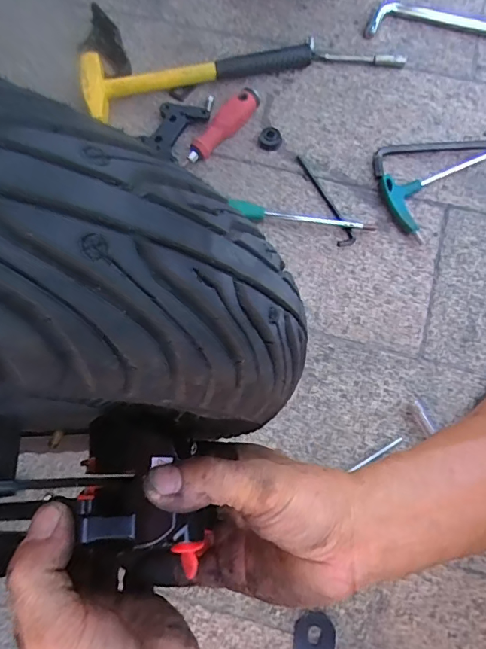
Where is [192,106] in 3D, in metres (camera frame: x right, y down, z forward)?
(-0.068, -0.291, 0.625)

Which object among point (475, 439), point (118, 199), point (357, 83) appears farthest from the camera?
point (357, 83)

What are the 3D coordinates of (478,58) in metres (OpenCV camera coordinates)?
(0.326, -0.367, 0.647)

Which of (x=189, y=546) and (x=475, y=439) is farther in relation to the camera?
(x=475, y=439)

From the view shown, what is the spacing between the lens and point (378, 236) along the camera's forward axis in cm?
57.2

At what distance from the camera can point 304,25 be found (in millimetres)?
671

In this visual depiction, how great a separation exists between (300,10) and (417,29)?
0.166 meters

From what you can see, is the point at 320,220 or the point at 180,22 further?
the point at 180,22

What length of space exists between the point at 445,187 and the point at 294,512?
0.504 m

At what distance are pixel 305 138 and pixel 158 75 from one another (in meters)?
0.210

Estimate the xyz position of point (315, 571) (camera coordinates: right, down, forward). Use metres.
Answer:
(0.036, 0.124, 0.234)

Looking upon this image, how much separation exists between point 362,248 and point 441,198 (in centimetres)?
12.1

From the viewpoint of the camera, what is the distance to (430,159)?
0.598 m

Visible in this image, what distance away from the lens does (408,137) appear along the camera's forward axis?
23.99 inches

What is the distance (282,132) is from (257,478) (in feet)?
1.674

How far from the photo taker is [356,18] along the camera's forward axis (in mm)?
664

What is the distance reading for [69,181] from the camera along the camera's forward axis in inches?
4.78

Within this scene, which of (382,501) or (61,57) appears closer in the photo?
(382,501)

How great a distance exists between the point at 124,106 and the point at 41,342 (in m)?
0.594

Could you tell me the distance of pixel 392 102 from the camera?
0.626m

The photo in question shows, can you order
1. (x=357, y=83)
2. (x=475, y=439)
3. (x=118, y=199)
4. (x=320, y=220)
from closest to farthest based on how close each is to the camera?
(x=118, y=199) < (x=475, y=439) < (x=320, y=220) < (x=357, y=83)

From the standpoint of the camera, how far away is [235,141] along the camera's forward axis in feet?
2.012

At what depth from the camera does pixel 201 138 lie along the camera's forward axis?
586mm
